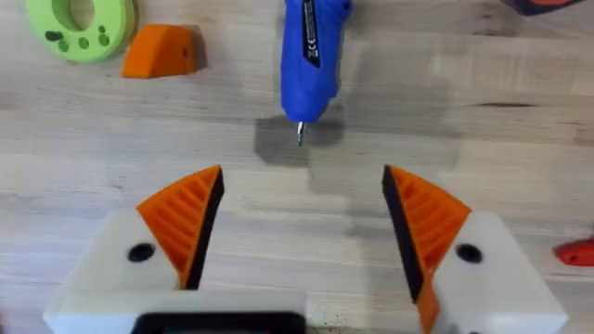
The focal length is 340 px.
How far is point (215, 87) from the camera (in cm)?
31.9
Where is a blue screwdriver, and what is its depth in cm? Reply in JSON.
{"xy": [316, 18], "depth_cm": 25.7}
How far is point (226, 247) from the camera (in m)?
0.370
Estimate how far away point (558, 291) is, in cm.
36.3
